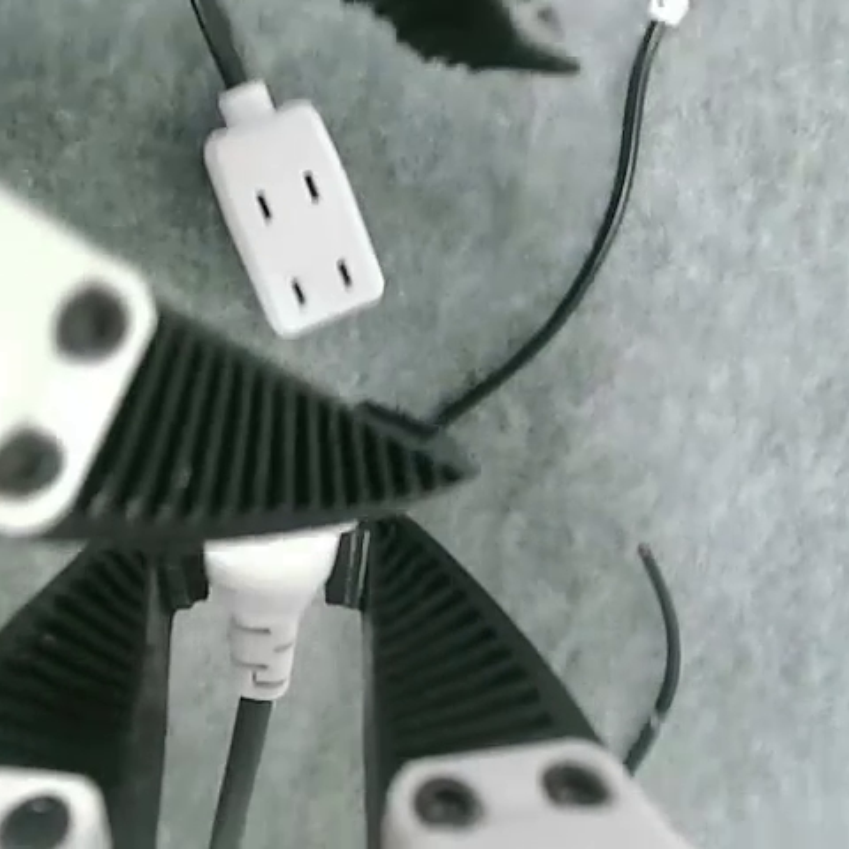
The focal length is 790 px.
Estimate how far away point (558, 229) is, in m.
0.225
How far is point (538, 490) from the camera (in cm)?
24.4
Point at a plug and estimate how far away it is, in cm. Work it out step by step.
Location: (285, 195)
Opposite edges: (241, 85), (334, 319)
Size in pixels = √((334 − 241)² + (319 − 85)²) = 252 px
Actual size ≈ 5.9 cm
Distance = focal length × actual size / size in pixels = 790 × 5.9 / 252 = 18.5 cm
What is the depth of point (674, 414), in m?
0.247
